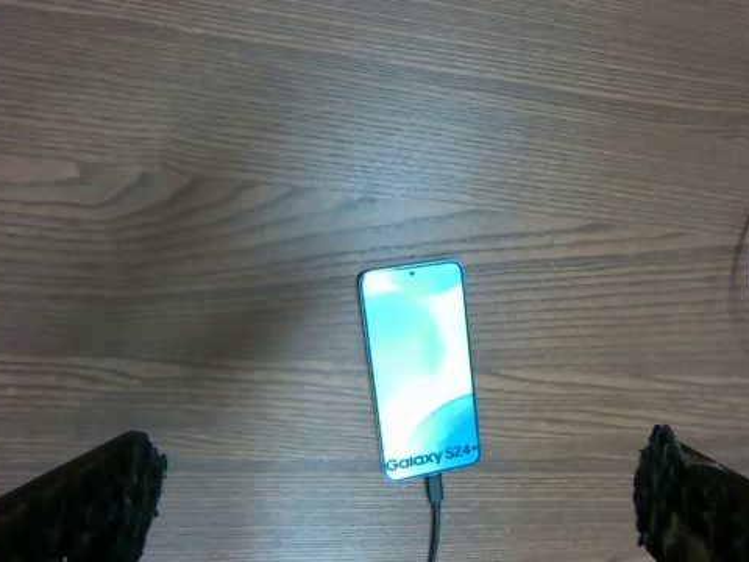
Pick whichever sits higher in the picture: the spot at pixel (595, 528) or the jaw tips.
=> The jaw tips
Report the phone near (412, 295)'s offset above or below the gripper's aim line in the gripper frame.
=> 9.5 cm down
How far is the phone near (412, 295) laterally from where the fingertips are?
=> 0.6 cm to the right
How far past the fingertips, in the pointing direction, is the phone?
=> Roughly 24.9 cm
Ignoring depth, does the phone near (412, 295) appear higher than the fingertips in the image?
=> Yes
